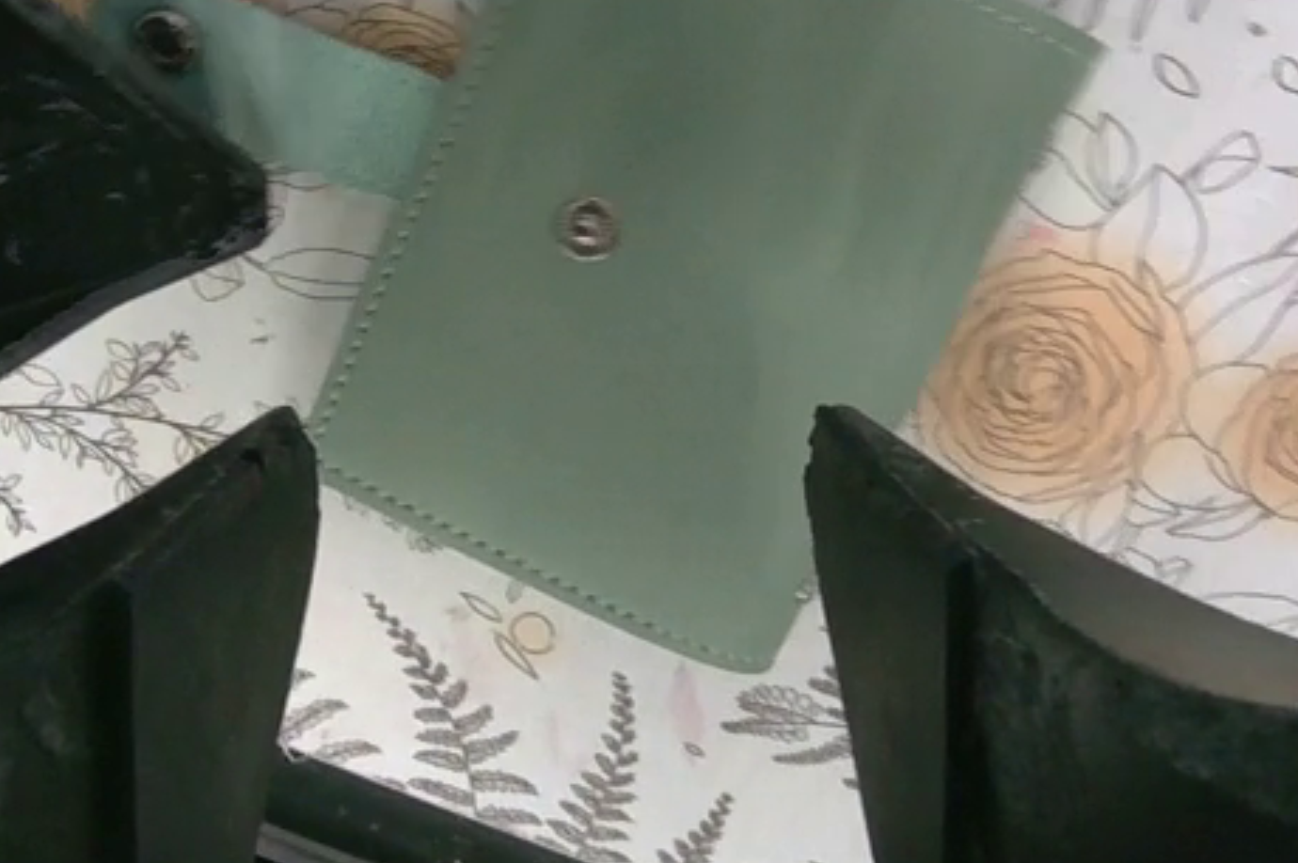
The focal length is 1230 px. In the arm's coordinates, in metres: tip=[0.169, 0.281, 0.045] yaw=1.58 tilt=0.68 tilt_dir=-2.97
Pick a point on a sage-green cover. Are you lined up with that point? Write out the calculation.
Sage-green cover: pixel (743, 74)
Spot straight below the gripper: (594, 360)
Error right in the image: about 0.021 m
Error up in the image: about 0.043 m
Image right, in the arm's axes = (cos(yaw), sin(yaw)) = (cos(1.58), sin(1.58)) = (-0.009, 1.000)
Image up, in the arm's axes = (-sin(yaw), cos(yaw)) = (-1.000, -0.009)
Move = error right * image right + error up * image up = 0.021 * (-0.009, 1.000) + 0.043 * (-1.000, -0.009) = (-0.043, 0.021) m
New position = tip + move = (0.169, 0.281) + (-0.043, 0.021) = (0.126, 0.302) m
Length of the move = sqrt((-0.043)^2 + 0.021^2) = 0.048 m
Lined up (within 0.02 m)? 0.048 >= 0.02, so no
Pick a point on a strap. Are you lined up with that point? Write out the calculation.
Strap: pixel (320, 105)
Spot straight below the gripper: (594, 360)
Error right in the image: about -0.043 m
Error up in the image: about 0.038 m
Image right, in the arm's axes = (cos(yaw), sin(yaw)) = (cos(1.58), sin(1.58)) = (-0.009, 1.000)
Image up, in the arm's axes = (-sin(yaw), cos(yaw)) = (-1.000, -0.009)
Move = error right * image right + error up * image up = -0.043 * (-0.009, 1.000) + 0.038 * (-1.000, -0.009) = (-0.038, -0.043) m
New position = tip + move = (0.169, 0.281) + (-0.038, -0.043) = (0.131, 0.238) m
Length of the move = sqrt((-0.038)^2 + (-0.043)^2) = 0.057 m
Lined up (within 0.02 m)? 0.057 >= 0.02, so no
